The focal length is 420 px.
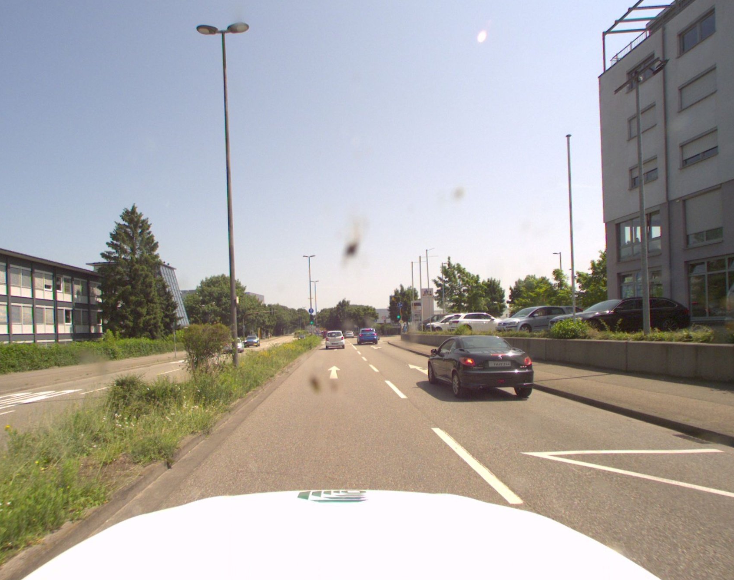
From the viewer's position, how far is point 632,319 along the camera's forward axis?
16.3 metres

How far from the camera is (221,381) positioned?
25.7ft

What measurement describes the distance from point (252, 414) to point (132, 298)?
45771 mm

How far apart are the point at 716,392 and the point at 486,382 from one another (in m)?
4.17

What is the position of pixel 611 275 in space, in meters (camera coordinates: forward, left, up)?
(29.24, -15.57, 0.77)

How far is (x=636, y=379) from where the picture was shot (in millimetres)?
10704

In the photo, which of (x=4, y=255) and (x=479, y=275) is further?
(x=479, y=275)

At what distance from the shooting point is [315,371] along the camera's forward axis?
52.0 feet

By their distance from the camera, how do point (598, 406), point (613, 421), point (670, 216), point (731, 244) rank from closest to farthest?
point (613, 421), point (598, 406), point (731, 244), point (670, 216)

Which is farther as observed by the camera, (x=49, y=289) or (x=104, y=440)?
(x=49, y=289)

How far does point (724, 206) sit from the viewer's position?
22515 mm

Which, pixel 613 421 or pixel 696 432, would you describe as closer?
pixel 696 432

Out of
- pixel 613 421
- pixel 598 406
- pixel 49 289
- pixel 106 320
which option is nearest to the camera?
pixel 613 421

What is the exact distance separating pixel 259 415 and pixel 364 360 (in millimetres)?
14152

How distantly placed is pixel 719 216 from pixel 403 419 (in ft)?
76.8

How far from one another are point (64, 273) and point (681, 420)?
54.0m

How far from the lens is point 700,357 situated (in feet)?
32.8

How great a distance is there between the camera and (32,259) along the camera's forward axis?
3820cm

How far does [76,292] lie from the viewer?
152ft

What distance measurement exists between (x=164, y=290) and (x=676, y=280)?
53.4 m

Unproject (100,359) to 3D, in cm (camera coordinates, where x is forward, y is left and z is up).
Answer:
(2744, 1880, -472)

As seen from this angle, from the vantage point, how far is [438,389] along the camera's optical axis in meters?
10.7

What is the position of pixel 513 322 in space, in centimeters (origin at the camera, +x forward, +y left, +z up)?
(2241, -734, -171)
